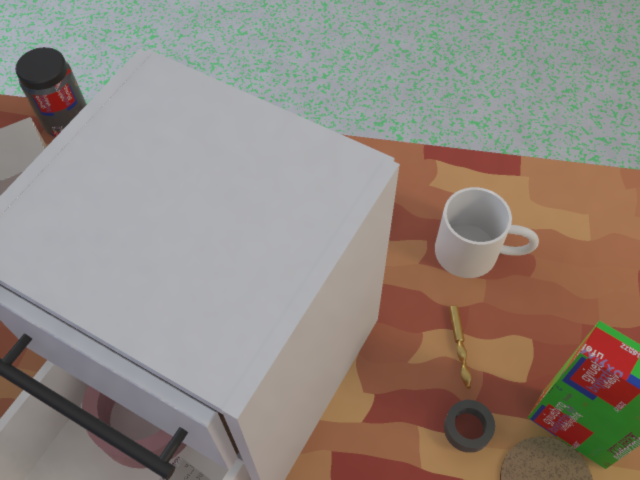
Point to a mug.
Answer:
[477,225]

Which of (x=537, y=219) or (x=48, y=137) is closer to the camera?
(x=537, y=219)

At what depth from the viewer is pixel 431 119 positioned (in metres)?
2.082

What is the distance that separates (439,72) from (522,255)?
1.428 m

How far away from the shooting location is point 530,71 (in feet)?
7.119

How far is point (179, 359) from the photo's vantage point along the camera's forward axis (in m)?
0.479

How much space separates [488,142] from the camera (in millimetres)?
2038

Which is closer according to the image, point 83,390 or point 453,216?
point 83,390

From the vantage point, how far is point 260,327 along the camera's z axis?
0.490 m

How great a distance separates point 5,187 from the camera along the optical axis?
812mm

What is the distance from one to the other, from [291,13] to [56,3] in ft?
2.503

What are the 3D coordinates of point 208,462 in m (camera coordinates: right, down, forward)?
(-0.111, 0.221, 0.718)

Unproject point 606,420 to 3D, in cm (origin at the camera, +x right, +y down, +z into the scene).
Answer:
(25.7, 16.2, 64.9)

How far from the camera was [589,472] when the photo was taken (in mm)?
719

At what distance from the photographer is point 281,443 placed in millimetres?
624

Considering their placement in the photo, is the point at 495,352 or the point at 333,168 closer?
the point at 333,168

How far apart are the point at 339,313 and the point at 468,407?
221mm

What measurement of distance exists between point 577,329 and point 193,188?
0.477 meters
